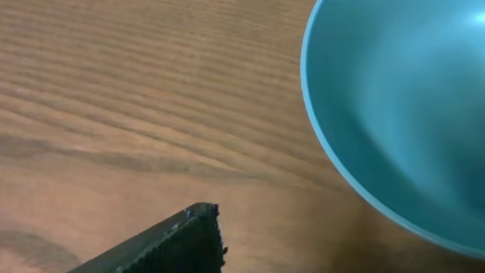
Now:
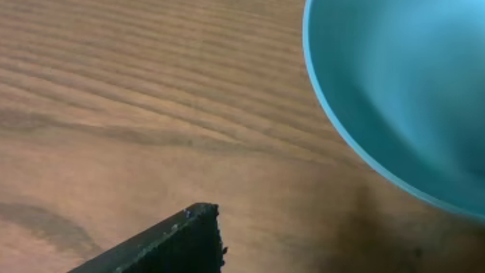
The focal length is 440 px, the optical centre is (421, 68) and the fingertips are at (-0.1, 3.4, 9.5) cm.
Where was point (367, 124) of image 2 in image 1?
[360, 154]
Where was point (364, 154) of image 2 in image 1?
[356, 185]
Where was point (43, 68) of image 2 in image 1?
[42, 93]
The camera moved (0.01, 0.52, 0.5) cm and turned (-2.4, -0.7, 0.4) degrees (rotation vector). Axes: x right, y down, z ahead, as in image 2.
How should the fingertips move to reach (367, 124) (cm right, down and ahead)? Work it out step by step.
In image 1: (360, 154)
Lens distortion: small
Without the rotation = (360, 154) rotated by (2.4, 0.7, -0.4) degrees = (366, 135)
Shift in y = 135 - 124 = 11 px
Pixels from centre = 135 - 68 = 67 px
Depth = (focal length * move down - pixels from centre * move ahead) / shift = (440 * 0.52 - 67 * 0.5) / 11 = (228.8 - 33.5) / 11 = 195.3 / 11 = 17.8 cm
Right of the camera = (x - centre x) * depth / focal length = (367 - 421) * 17.8 / 440 = -2.2 cm
Down from the camera = (y - centre y) * depth / focal length = (124 - 68) * 17.8 / 440 = 2.3 cm
Offset = (right, down, depth) - fingertips = (-2.2, 2.3, 17.8) - (-0.1, 3.4, 9.5) = (-2.1, -1.1, 8.3) cm
Between the fingers? no
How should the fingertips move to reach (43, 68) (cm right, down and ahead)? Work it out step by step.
In image 1: (42, 93)
Lens distortion: small
Without the rotation = (42, 93) rotated by (2.4, 0.7, -0.4) degrees = (52, 77)
Shift in x = 52 - 43 = 9 px, too small to triangulate
Estimated depth ~ 23.5 cm
Right of the camera ~ -20.5 cm
Down from the camera ~ 0.0 cm
Offset = (right, down, depth) - fingertips = (-20.5, 0.0, 23.5) - (-0.1, 3.4, 9.5) = (-20.4, -3.4, 14.0) cm
Between the fingers? no
